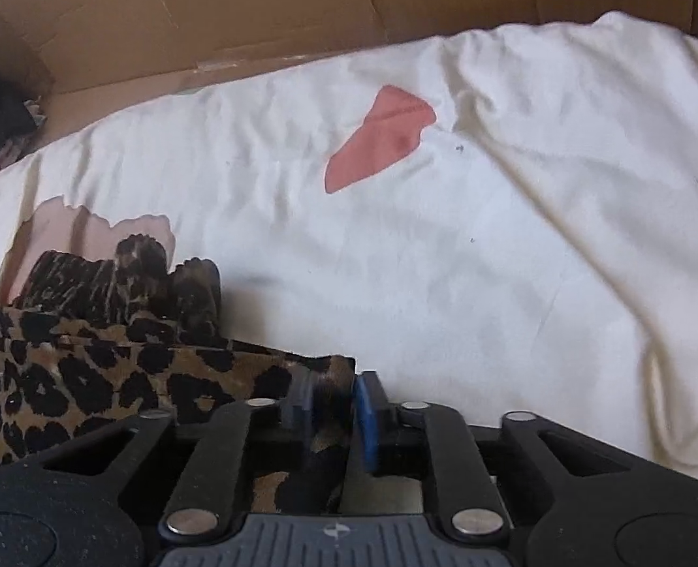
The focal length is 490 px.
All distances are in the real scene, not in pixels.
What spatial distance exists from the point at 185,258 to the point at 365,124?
13.1 centimetres

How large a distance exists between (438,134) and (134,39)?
1.243 feet

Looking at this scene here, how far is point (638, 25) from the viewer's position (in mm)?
205

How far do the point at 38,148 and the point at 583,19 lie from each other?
60.2 centimetres

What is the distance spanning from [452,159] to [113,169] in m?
0.274

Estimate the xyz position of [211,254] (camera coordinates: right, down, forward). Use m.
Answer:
(-0.078, -0.016, 0.266)

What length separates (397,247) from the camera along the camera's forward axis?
8.78 inches

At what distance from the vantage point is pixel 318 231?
0.806 feet

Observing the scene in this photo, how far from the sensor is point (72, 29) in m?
0.447

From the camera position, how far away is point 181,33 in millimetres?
403

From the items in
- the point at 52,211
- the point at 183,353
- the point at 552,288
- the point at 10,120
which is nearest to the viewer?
the point at 183,353

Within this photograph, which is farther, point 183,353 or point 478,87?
point 478,87

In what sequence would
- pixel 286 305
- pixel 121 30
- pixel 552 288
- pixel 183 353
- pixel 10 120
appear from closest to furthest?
pixel 183 353 → pixel 552 288 → pixel 286 305 → pixel 121 30 → pixel 10 120

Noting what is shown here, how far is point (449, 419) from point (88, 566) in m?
0.068

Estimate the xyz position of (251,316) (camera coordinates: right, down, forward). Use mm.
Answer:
(-47, 16, 233)

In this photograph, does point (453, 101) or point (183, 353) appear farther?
point (453, 101)

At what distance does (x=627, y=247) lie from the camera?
176 millimetres

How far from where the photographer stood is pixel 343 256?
0.232m

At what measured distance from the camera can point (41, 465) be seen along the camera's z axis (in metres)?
0.063

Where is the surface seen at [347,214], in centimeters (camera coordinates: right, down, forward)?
(-0.1, -3.5, 24.4)

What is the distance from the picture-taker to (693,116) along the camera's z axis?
180 millimetres

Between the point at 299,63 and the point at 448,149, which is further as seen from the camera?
the point at 299,63

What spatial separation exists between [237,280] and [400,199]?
93 mm
